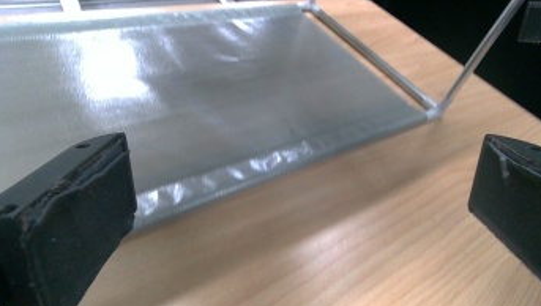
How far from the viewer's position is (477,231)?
0.289 metres

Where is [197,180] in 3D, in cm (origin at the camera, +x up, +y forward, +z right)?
(-2.1, 26.7, -5.6)

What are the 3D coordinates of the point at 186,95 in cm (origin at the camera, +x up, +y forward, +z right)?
(5.5, 33.1, -8.0)

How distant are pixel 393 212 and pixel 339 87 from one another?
16.5 centimetres

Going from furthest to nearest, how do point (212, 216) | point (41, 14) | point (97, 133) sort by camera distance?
point (41, 14) > point (97, 133) > point (212, 216)

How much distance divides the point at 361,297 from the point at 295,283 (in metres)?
0.046

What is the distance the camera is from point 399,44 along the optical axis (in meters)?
0.502

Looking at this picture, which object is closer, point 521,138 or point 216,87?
point 216,87

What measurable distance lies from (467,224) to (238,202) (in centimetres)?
19.9

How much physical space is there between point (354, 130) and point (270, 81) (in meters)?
0.105

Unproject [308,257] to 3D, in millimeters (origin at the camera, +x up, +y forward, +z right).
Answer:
(-75, 243, 27)

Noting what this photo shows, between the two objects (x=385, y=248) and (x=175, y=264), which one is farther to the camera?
(x=385, y=248)

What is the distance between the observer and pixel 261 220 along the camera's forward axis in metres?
0.256

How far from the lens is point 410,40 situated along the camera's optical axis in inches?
20.52

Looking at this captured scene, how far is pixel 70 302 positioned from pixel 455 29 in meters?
1.050

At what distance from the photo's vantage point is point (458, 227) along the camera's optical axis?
287 millimetres

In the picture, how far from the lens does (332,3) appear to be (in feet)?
1.802

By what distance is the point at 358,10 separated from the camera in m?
0.557

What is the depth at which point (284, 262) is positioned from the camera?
237 millimetres

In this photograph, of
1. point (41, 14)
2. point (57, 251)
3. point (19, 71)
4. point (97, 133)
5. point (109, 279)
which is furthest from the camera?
point (41, 14)

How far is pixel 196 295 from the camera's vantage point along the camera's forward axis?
8.34 inches

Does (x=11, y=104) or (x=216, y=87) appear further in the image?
(x=216, y=87)

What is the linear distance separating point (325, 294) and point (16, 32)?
14.84 inches
